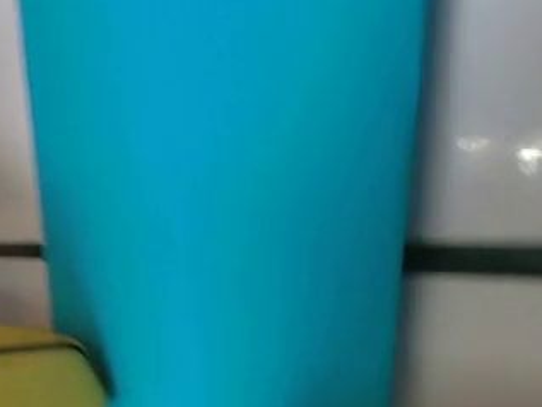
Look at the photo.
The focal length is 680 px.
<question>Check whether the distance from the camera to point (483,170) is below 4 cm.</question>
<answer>nope</answer>
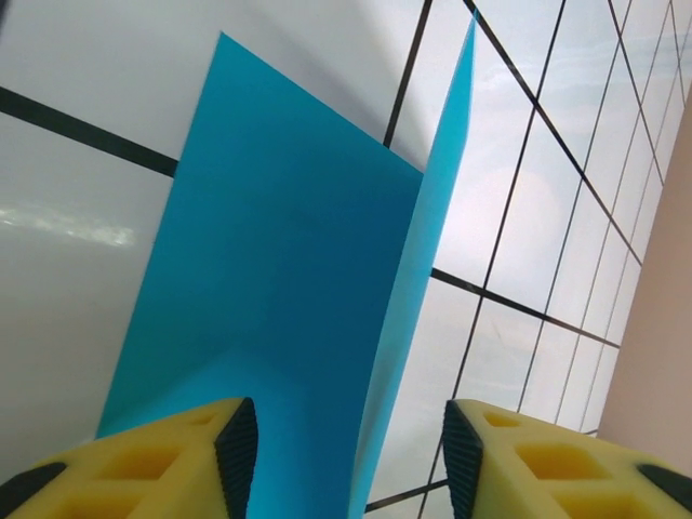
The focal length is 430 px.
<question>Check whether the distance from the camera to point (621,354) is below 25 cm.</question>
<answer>nope</answer>
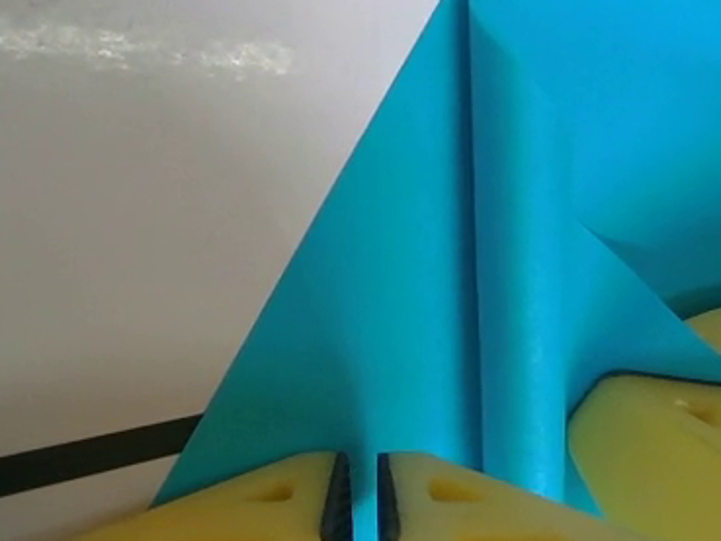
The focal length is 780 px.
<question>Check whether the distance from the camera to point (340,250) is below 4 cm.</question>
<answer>nope</answer>
